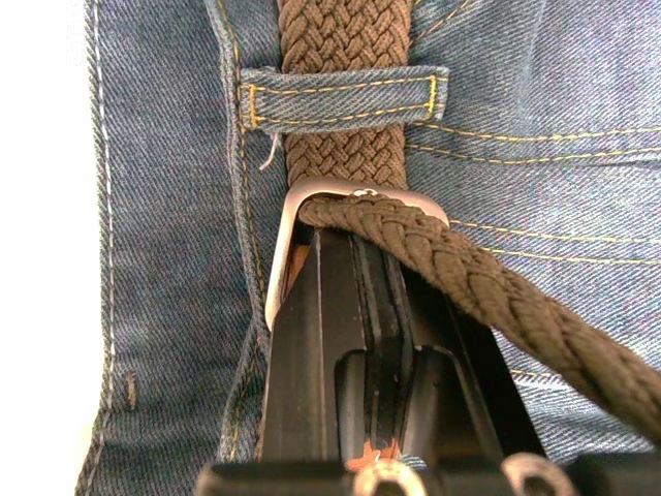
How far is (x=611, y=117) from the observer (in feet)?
0.351

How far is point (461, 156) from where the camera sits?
102 mm

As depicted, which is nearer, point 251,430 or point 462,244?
point 462,244

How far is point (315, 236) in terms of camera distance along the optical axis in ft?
0.257

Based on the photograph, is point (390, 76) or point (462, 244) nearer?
point (462, 244)

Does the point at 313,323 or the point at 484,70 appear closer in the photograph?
the point at 313,323

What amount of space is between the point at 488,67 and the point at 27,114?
0.360 feet

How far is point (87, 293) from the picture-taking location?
10.1cm

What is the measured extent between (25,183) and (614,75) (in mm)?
151

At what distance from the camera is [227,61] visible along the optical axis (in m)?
0.092

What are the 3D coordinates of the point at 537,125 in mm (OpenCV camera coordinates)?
(53, -30, 104)

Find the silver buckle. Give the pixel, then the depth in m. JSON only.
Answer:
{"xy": [290, 221], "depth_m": 0.088}

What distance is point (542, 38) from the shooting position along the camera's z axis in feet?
0.335

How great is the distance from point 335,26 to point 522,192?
0.062 meters

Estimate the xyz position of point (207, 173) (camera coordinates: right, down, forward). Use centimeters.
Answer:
(-3.0, -1.7, 9.8)

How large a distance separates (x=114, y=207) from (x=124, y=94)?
0.088 ft

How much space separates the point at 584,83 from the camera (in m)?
0.106

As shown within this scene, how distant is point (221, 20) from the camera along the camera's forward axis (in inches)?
3.58
